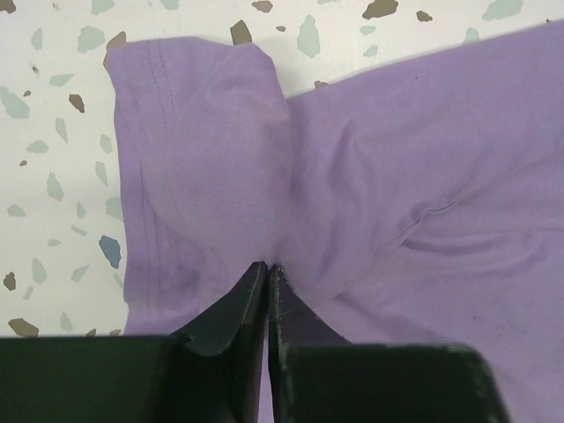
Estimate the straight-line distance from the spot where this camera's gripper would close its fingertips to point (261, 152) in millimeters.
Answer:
60

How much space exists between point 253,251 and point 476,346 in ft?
0.495

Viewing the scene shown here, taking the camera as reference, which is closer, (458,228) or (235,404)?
(235,404)

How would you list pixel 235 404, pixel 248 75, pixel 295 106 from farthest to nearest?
pixel 295 106, pixel 248 75, pixel 235 404

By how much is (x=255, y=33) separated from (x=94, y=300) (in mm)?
193

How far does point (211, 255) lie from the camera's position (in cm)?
19.8

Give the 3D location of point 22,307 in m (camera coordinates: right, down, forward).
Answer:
(-0.176, 0.062, 0.225)

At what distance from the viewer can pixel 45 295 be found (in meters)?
0.223

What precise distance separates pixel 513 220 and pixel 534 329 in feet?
0.227

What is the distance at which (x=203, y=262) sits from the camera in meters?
0.204

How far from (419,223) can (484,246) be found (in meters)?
0.042

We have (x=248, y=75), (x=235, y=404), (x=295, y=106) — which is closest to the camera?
(x=235, y=404)

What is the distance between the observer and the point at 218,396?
2.09 inches

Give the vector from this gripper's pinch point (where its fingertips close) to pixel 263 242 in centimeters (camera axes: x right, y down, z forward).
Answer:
(-0.4, -1.0, 2.5)

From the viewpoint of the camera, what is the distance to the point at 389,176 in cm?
19.5

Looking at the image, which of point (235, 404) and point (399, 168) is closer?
point (235, 404)

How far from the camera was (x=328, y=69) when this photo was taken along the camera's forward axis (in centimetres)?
19.2

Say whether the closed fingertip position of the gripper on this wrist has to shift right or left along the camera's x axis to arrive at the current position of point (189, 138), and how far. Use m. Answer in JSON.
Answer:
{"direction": "left", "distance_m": 0.043}

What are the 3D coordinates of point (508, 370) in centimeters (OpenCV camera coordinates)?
(13.6, 9.6, 20.9)

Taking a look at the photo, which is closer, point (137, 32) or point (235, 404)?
point (235, 404)

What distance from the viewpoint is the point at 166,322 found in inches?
8.41

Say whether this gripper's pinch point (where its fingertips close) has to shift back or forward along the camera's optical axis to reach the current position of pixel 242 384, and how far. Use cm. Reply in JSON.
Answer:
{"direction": "back", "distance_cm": 8.8}

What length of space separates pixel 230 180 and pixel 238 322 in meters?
0.102

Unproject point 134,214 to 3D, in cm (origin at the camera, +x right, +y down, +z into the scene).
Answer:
(-9.2, 0.0, 20.5)

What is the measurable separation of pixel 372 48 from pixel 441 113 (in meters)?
0.053

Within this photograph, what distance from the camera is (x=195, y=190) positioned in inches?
7.13

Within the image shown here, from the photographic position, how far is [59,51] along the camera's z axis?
0.198 meters
